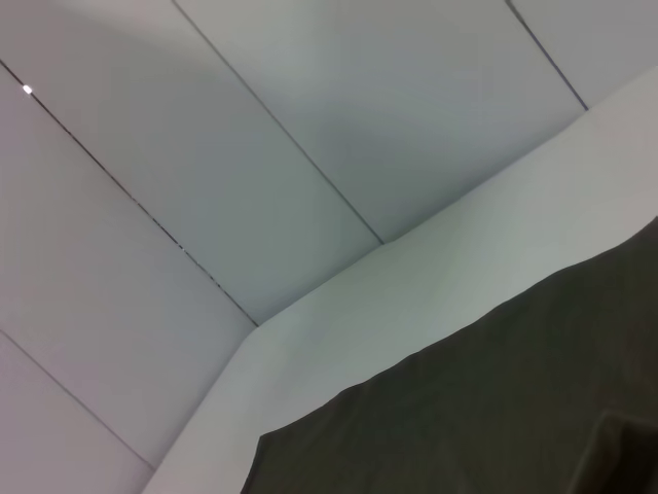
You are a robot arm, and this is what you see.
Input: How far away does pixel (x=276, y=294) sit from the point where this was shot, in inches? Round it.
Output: around 49 in
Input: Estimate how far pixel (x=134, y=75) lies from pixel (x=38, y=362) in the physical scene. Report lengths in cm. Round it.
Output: around 50 cm
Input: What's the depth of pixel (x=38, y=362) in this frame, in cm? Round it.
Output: around 99 cm
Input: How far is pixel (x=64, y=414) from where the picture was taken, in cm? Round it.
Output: around 99 cm
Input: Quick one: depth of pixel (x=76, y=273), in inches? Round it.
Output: around 43 in
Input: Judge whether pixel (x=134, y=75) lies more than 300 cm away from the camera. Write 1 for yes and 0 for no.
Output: 0
